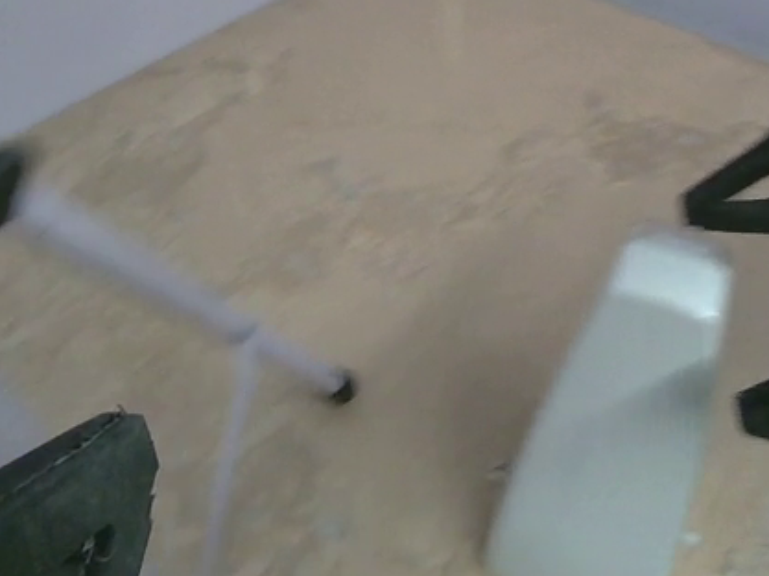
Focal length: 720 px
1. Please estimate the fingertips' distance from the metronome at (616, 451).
My estimate: 19.2 cm.
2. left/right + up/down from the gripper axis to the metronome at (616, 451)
It's 5.2 cm right and 13.1 cm down.
